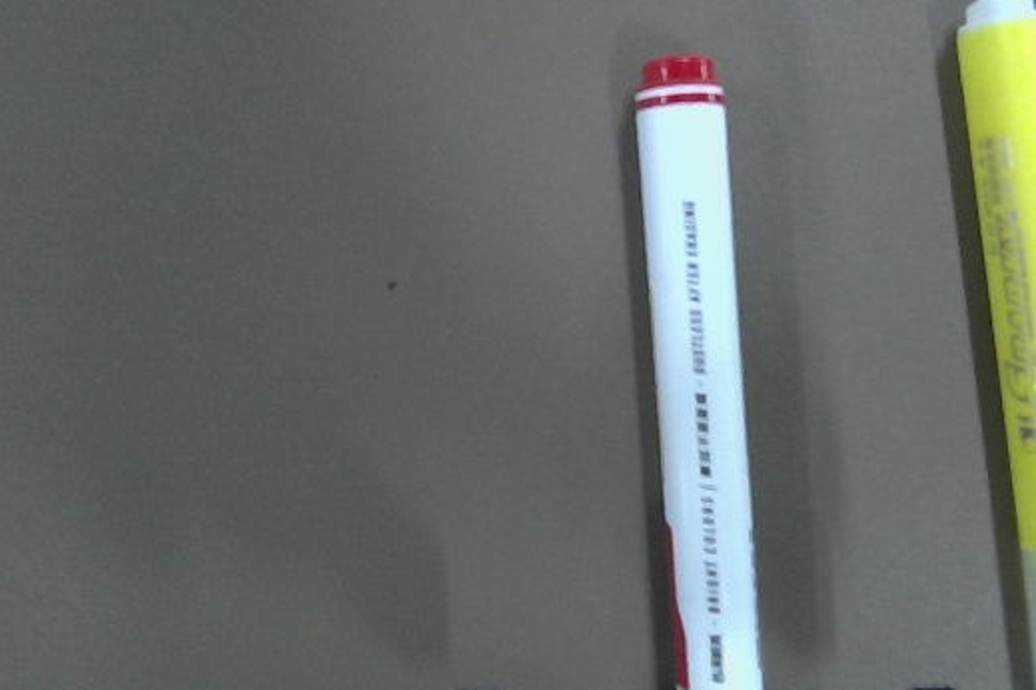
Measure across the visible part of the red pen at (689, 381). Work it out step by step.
Physical size ≈ 1.5 cm
Opposite edges: (655, 383), (743, 378)
Size in pixels = √((743 − 655)² + (383 − 378)²) = 88 px
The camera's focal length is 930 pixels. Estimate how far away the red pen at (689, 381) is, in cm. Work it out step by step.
Depth = focal length × physical size / size in pixels = 930 × 1.5 / 88 = 15.9 cm
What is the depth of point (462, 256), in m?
0.172
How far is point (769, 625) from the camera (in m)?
0.172
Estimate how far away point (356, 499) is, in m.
0.170
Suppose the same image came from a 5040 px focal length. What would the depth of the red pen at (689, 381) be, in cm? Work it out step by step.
Depth = focal length × physical size / size in pixels = 5040 × 1.5 / 88 = 85.9 cm
